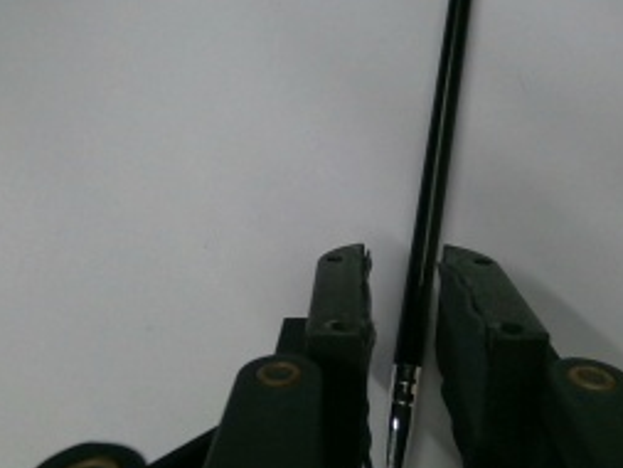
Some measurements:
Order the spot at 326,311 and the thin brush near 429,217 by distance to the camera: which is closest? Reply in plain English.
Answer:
Of the thin brush near 429,217 and the spot at 326,311, the one nearer the lens is the spot at 326,311.
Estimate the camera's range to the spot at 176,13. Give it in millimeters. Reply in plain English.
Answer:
From the viewpoint of this photo, the spot at 176,13 is 151 mm away.
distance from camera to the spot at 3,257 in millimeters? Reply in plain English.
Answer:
The camera sees the spot at 3,257 at a depth of 140 mm.
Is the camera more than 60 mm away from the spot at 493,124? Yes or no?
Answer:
yes
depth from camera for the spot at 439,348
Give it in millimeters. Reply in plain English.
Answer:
Looking through the camera, the spot at 439,348 is about 95 mm away.
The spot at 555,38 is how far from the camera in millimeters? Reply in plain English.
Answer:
The distance between the lens and the spot at 555,38 is 124 mm.
